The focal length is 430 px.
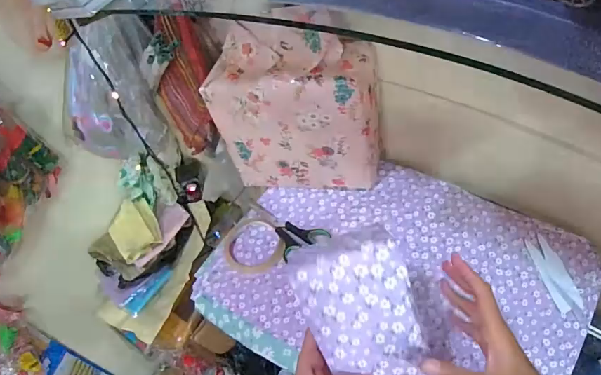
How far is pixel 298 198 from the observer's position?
659 mm

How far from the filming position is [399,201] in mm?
608

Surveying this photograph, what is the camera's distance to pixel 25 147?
0.77 metres

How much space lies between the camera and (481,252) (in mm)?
532

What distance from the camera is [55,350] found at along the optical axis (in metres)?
1.05

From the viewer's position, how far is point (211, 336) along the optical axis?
1.07 metres

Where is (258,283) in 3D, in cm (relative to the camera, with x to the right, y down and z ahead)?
(-5.8, 12.9, 57.4)

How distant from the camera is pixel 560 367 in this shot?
0.42 metres

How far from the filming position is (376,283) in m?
0.33

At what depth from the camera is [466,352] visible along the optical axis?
448 mm
